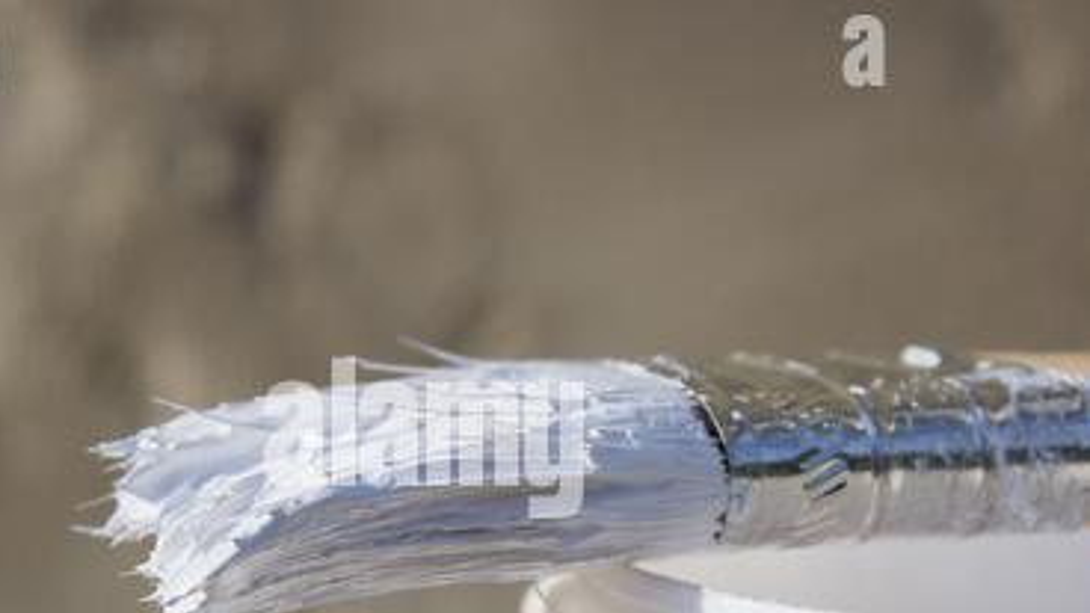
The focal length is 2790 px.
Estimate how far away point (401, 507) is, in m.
0.289
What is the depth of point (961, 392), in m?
0.317
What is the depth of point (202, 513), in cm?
28.5
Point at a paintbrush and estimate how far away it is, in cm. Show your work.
Pixel: (590, 472)
Edges: (111, 516), (1088, 427)
Apparent size = sqrt((1088 - 111)^2 + (516 - 427)^2) = 981 px
Physical size ≈ 10.5 cm
Distance = focal length * physical size / apparent size = 2790 * 10.5 / 981 = 29.9 cm
